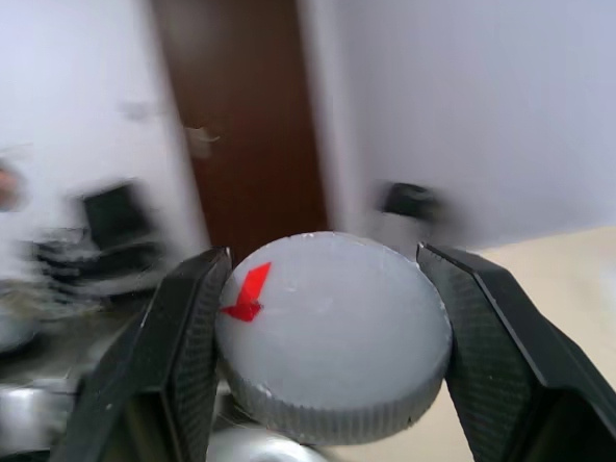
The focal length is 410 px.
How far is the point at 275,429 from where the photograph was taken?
0.075m

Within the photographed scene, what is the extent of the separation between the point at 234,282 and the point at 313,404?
32 mm

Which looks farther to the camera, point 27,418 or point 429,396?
point 27,418

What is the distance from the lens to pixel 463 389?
0.078 meters

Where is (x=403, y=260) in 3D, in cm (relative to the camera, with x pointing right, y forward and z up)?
(2.1, 9.4, -0.7)

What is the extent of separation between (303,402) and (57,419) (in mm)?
339

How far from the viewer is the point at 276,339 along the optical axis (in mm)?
77

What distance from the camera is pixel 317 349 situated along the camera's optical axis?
7.6 cm

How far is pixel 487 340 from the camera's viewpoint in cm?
7.1

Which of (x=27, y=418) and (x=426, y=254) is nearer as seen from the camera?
(x=426, y=254)

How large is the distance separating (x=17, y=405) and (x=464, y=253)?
0.370 meters

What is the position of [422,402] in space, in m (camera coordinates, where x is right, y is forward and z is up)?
(0.020, 0.074, -0.030)

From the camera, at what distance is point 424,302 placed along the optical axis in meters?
0.084

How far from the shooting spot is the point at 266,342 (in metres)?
0.077

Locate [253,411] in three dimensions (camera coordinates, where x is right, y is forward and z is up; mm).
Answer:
(-10, 76, -34)

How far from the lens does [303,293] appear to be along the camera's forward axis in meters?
0.085

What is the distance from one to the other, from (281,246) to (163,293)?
1.26 inches

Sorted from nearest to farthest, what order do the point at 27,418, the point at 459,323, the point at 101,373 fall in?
the point at 101,373
the point at 459,323
the point at 27,418

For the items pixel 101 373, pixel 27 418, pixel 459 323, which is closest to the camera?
pixel 101 373

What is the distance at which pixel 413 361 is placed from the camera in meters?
0.075

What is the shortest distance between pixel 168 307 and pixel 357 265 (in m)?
0.041

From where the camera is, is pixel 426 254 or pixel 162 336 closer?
pixel 162 336

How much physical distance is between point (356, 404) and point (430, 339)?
1.9 cm
